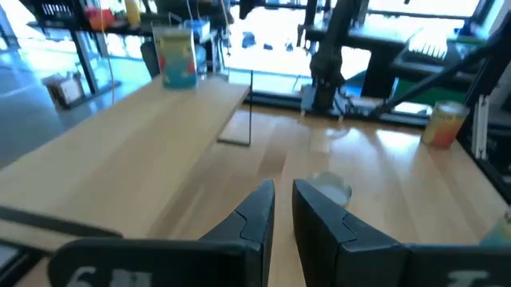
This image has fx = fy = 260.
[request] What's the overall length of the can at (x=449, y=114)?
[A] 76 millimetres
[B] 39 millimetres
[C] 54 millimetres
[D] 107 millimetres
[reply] D
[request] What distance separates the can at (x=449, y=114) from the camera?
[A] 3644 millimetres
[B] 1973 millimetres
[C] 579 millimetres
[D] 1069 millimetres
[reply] C
